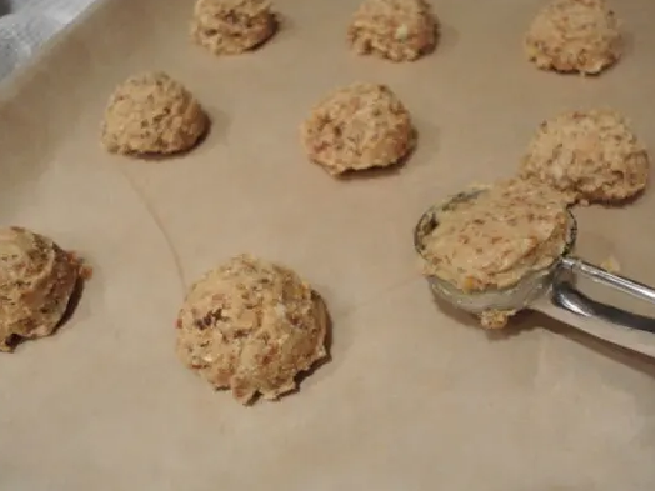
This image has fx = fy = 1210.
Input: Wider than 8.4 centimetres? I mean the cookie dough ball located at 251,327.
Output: No
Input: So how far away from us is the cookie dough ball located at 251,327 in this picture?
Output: ~32.8 centimetres
